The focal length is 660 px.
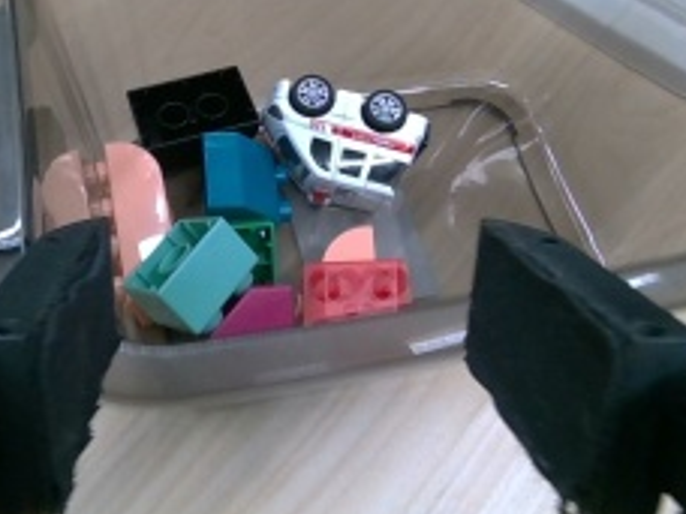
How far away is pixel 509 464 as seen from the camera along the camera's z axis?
257mm

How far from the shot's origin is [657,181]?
1.054ft

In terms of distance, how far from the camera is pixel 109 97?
0.28 m

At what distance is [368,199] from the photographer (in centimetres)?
25.9

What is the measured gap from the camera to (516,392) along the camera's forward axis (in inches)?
3.71

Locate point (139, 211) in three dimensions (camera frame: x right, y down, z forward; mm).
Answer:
(-74, -16, 228)

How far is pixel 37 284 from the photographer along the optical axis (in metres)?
0.08

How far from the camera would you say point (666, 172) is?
12.76 inches

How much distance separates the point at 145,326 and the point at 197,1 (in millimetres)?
188

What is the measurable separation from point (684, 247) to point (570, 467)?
10.14 inches

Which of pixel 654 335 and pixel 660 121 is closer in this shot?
pixel 654 335

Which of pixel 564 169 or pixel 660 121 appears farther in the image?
pixel 660 121

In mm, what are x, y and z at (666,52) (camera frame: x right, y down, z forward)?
(152, -99, 337)

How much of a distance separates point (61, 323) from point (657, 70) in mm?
339

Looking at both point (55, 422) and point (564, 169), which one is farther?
point (564, 169)

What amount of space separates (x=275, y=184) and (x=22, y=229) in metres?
0.14

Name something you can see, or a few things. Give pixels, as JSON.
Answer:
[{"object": "clear bin", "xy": [52, 10]}]

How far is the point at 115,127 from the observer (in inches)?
10.94
